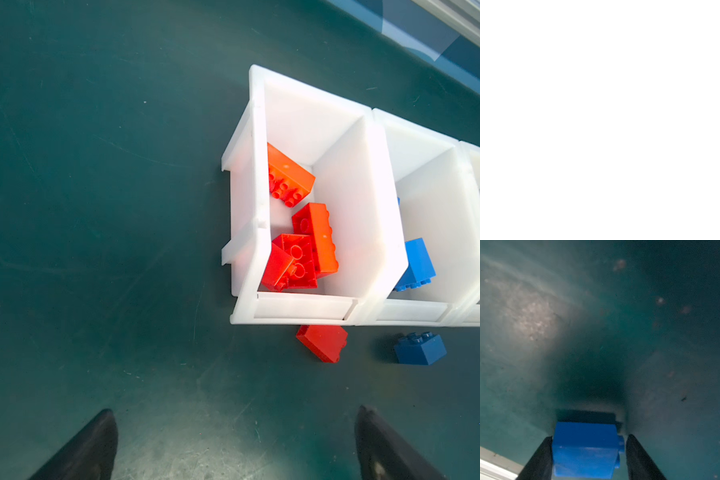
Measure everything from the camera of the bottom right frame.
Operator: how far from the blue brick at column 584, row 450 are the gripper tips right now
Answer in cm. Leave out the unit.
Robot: 1.3
